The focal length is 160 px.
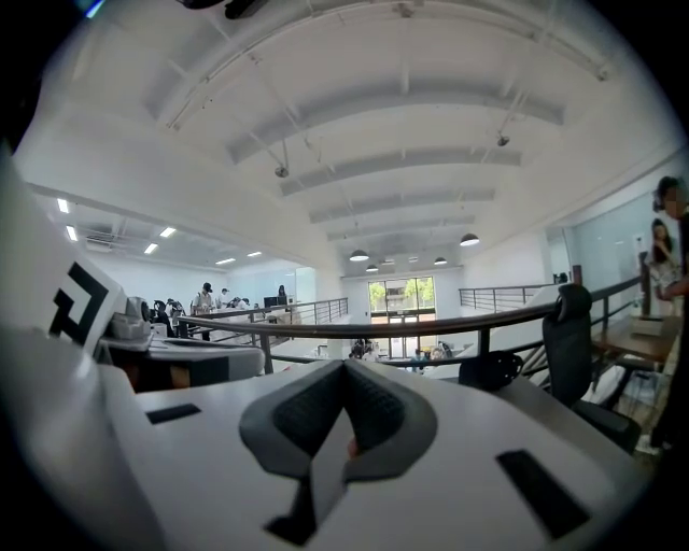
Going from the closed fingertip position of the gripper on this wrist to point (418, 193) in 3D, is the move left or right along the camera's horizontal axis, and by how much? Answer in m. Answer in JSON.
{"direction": "right", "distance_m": 1.927}

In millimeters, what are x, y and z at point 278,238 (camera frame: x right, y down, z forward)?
(-1526, -895, 3450)

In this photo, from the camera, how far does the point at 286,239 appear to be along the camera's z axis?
147.66 inches

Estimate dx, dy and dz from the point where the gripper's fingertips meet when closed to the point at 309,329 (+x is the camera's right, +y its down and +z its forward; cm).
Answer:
(-21.7, 26.5, 85.2)

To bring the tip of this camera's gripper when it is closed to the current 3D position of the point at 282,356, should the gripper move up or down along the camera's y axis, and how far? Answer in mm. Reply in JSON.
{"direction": "down", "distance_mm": 498}

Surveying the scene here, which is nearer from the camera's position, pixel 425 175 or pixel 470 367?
pixel 470 367

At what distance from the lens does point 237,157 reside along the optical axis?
2.056m

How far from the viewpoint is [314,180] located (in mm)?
3162

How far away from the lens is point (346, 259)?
7.155 meters

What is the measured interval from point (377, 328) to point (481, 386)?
574 mm

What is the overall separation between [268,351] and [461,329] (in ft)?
4.080

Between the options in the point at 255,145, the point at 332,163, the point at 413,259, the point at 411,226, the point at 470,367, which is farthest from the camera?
the point at 413,259

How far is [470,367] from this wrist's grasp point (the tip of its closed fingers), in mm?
822

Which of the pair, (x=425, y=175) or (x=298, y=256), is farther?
(x=298, y=256)

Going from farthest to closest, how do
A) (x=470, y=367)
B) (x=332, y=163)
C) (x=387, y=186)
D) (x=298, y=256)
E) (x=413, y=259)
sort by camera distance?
(x=413, y=259) → (x=298, y=256) → (x=387, y=186) → (x=332, y=163) → (x=470, y=367)

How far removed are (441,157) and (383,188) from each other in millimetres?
1522

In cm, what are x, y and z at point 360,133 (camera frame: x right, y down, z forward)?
(23.1, -238.1, 216.1)

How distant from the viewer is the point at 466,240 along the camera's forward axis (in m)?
3.502

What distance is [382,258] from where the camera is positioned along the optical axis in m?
6.594

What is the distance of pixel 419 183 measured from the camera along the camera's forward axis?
11.218ft

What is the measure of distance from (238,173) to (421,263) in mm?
6394

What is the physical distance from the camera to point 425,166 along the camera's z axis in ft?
9.245

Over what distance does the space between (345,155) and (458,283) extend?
6.070m

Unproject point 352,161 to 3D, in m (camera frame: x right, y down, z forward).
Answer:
(0.129, -2.331, 2.855)

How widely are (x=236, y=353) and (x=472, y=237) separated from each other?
477.5 cm

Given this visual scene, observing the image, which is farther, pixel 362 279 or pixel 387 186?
pixel 362 279

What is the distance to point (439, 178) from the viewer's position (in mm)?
3160
